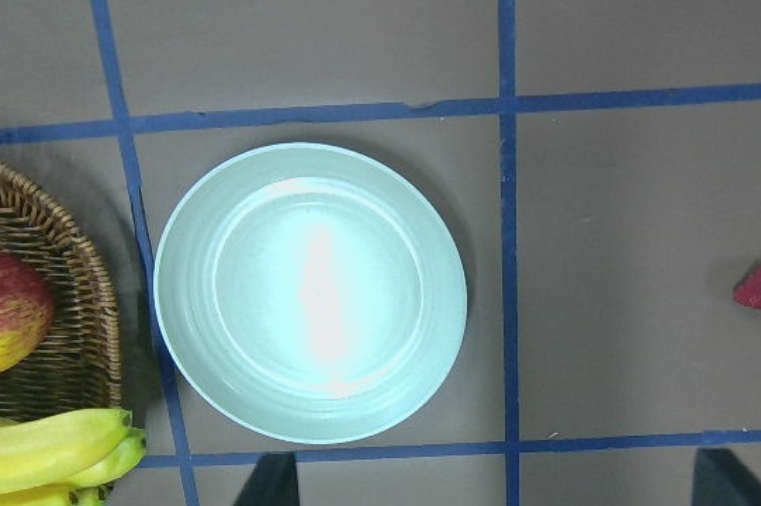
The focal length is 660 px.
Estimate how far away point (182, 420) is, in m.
0.466
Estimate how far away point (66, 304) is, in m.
0.429
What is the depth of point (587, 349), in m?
0.450
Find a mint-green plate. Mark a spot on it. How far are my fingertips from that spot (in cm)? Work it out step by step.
Where the fingertips would meet: at (494, 463), depth ≈ 15.9 cm
Mint-green plate: at (312, 293), depth ≈ 42.9 cm
Forward = object depth − fingertip depth = 42.9 − 15.9 = 27.0 cm
Right of the fingertips ≈ -9.9 cm
Down from the fingertips ≈ -4.6 cm
Total distance = √(forward² + right² + down²) = √(27.0² + (-9.9)² + (-4.6)²) = 29.1 cm
